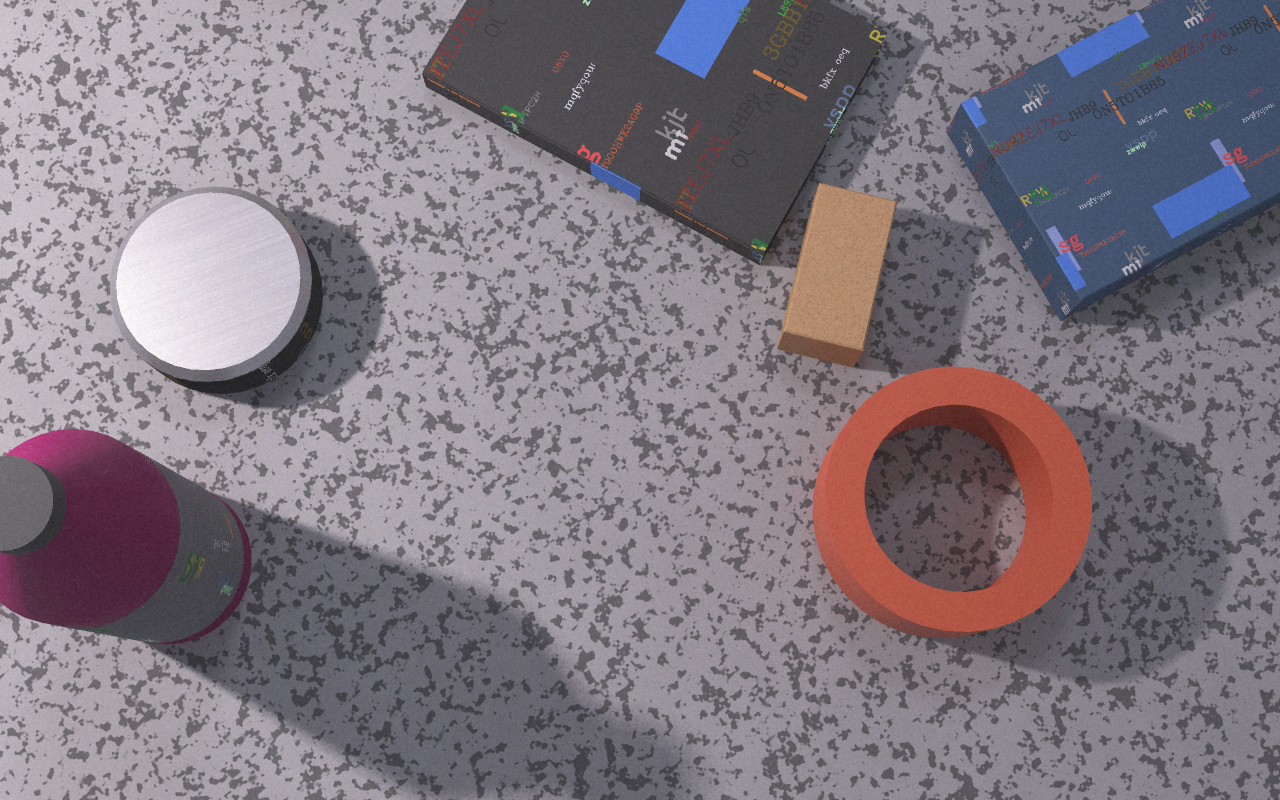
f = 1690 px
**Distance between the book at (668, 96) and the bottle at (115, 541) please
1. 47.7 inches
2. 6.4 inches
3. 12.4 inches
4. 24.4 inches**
3

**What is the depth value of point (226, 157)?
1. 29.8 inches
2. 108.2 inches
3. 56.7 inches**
1

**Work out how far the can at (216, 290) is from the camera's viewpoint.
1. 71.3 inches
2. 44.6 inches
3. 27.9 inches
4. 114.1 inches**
3

